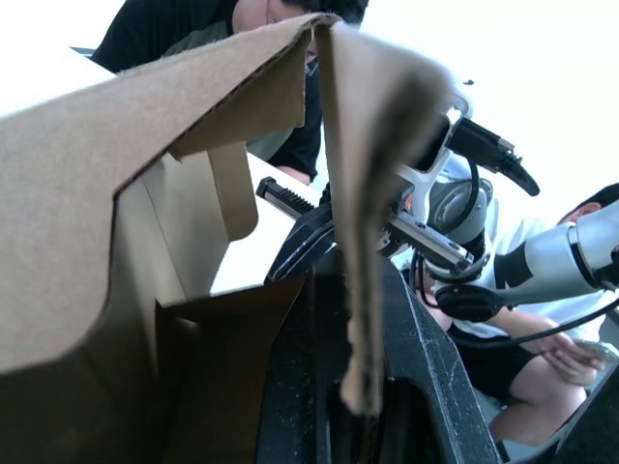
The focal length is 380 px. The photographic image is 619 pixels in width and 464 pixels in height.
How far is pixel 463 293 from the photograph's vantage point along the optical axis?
1.226ft

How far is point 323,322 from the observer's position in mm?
68

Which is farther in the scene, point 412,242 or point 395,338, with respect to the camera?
point 412,242

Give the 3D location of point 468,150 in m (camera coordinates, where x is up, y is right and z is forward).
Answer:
(0.037, 0.074, 0.175)

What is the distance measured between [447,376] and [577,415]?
29.1 cm

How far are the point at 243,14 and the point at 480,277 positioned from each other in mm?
713

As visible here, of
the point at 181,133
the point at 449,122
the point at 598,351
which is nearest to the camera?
the point at 181,133

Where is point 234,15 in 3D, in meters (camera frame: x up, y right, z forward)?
(0.450, -0.157, 0.788)

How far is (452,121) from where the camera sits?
17.3 centimetres

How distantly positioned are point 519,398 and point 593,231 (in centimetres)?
79.7

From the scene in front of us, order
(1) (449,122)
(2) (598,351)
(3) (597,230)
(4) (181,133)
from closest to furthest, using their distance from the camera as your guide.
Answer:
(4) (181,133) < (1) (449,122) < (3) (597,230) < (2) (598,351)

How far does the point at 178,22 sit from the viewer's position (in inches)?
32.17

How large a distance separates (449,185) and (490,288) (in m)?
0.12

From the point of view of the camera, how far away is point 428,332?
6.8 cm

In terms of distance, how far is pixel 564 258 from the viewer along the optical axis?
12.40 inches

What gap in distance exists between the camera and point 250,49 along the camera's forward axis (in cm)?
5.8

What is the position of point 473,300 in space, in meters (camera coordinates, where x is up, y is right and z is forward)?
(-0.067, 0.160, 0.370)

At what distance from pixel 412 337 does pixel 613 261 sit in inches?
12.41

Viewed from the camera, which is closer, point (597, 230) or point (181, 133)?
point (181, 133)

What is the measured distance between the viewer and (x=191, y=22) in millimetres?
810

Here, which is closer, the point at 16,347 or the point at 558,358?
the point at 16,347

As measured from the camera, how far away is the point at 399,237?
185 millimetres

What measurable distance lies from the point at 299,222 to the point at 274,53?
0.11 meters
